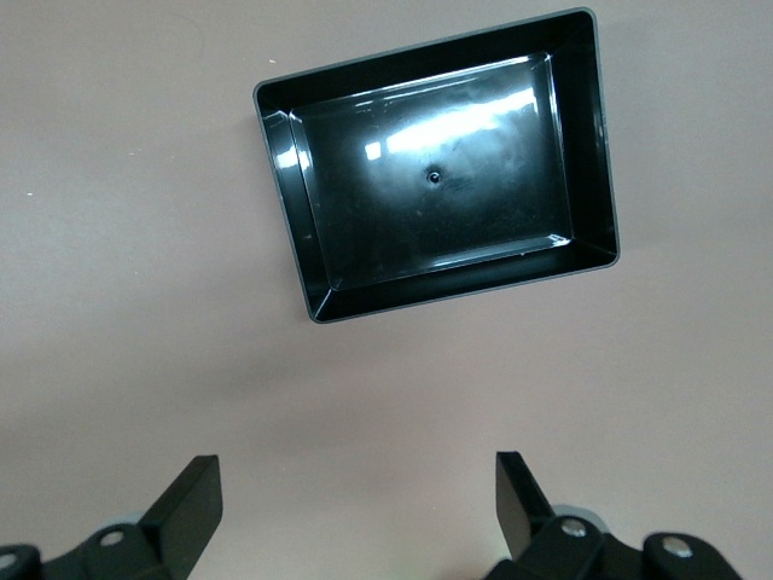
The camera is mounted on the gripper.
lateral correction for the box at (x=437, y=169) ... right
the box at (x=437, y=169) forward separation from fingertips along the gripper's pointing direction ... 40 cm
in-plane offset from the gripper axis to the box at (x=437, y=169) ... right by 7 cm and up by 16 cm
